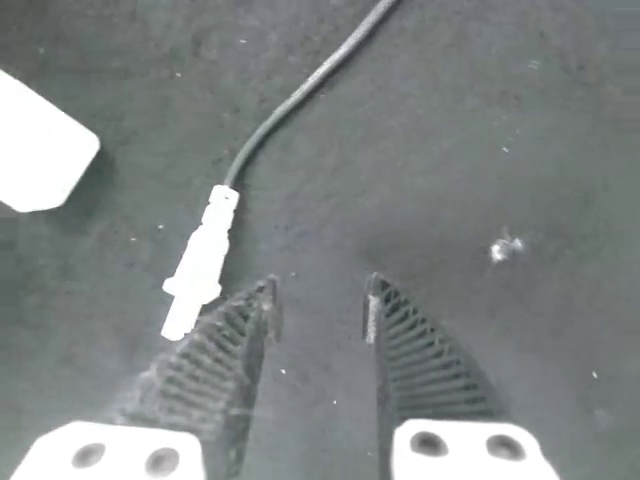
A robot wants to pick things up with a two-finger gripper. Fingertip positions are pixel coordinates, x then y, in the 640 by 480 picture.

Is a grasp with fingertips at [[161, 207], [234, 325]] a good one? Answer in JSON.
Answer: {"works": true}

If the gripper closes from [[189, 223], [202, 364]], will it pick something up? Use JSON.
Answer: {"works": false, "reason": "slips"}

